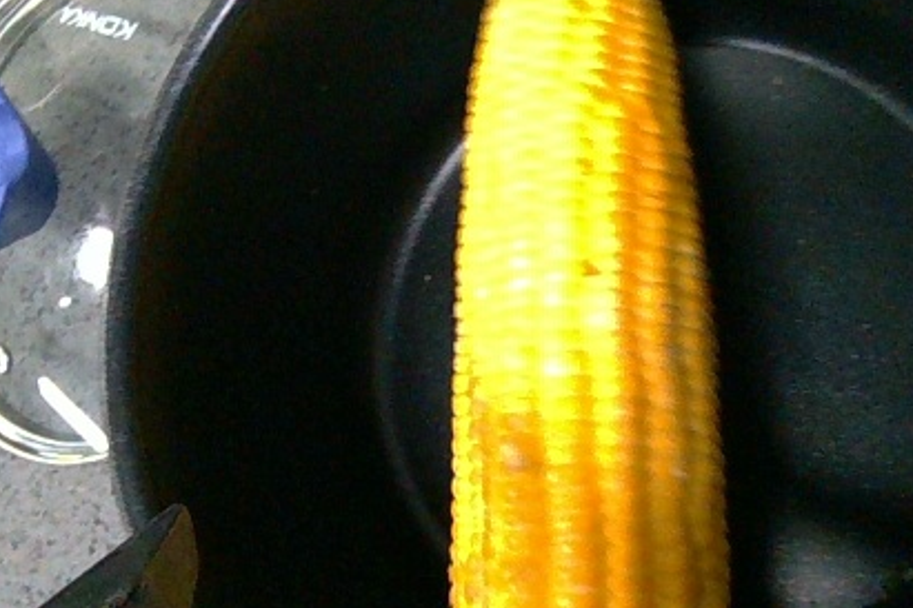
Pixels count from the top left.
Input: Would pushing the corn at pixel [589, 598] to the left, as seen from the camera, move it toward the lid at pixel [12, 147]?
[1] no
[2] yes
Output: [2] yes
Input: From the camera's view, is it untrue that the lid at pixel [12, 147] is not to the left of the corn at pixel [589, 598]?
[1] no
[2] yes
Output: [2] yes
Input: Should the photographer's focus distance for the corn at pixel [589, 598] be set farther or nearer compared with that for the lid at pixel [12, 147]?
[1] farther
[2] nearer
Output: [2] nearer
